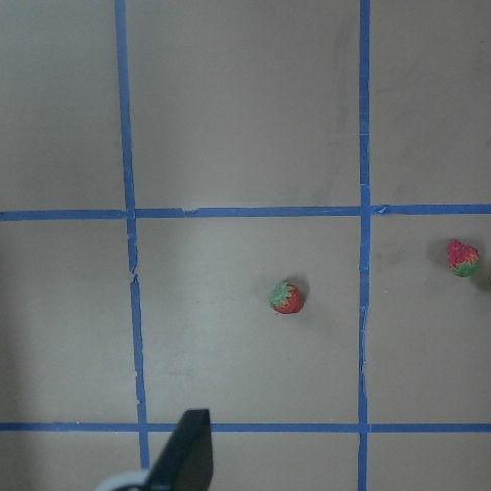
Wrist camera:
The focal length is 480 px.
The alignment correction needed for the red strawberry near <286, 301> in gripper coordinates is 1.8 inches to the left and 1.1 inches down.
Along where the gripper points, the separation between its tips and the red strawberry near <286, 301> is 12.1 inches.
